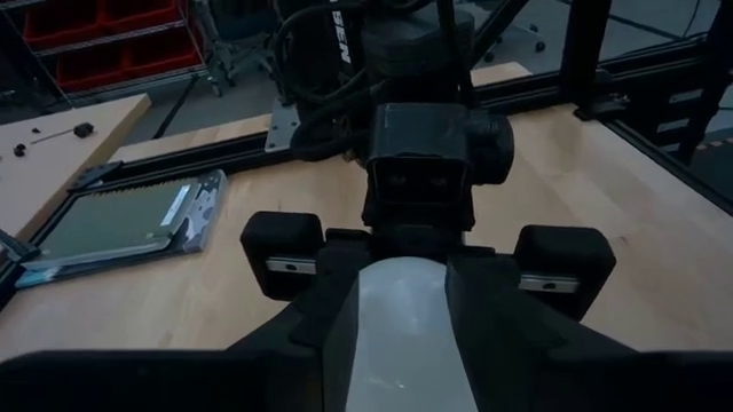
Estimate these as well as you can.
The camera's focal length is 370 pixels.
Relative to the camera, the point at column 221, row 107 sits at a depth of 285.5 centimetres.
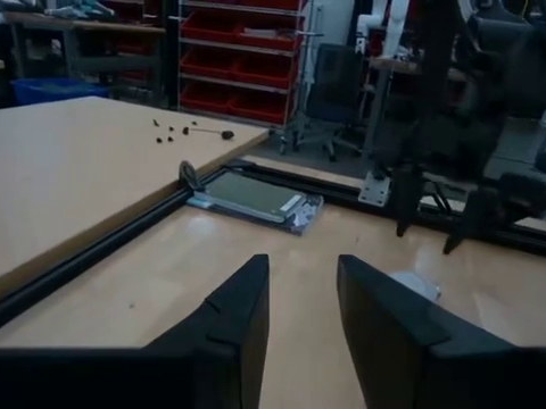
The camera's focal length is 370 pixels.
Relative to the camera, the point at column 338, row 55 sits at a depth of 346.1 centimetres.
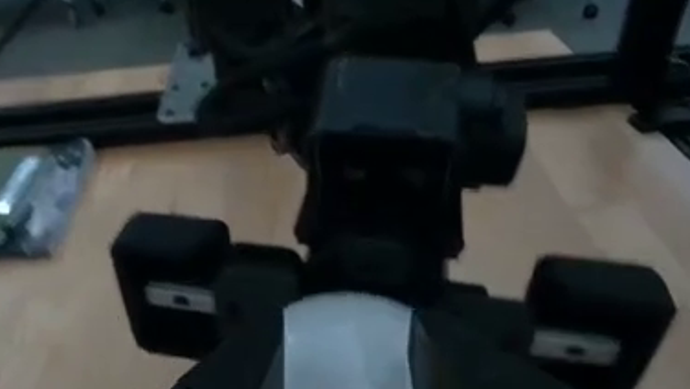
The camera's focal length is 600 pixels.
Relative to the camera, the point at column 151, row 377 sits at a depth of 32.7 centimetres.
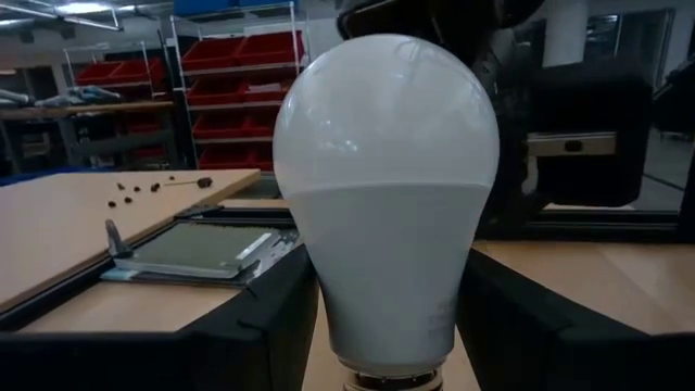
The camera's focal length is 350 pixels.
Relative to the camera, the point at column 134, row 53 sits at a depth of 414.5 centimetres.
